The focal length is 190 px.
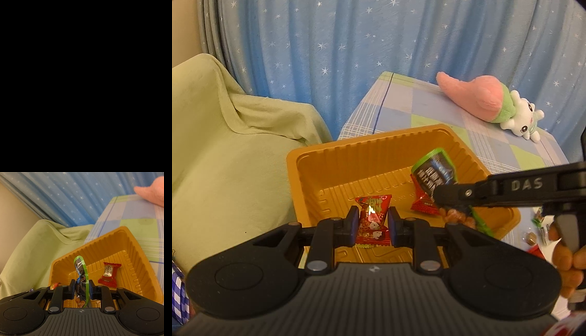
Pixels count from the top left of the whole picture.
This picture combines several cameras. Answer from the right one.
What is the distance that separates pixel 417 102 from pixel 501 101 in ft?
0.78

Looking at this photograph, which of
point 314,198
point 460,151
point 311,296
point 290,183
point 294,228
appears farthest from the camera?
point 460,151

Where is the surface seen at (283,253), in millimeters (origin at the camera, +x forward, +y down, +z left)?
(64, 35, 35)

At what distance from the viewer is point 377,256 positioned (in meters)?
0.22

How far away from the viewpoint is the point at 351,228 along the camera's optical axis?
101 millimetres

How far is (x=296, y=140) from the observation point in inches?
32.08

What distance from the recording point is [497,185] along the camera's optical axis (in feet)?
0.36

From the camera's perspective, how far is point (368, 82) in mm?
745

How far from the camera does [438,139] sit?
0.33 meters

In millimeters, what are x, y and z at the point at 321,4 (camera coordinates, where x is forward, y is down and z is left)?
(504, -578, 192)

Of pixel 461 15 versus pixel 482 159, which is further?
pixel 461 15

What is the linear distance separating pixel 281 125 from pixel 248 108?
0.23m

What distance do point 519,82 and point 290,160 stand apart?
32.89 inches

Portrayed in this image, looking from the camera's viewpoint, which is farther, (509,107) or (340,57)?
(340,57)

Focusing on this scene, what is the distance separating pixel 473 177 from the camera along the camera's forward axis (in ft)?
0.92

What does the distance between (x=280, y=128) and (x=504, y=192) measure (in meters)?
0.88

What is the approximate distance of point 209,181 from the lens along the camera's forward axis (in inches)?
23.28
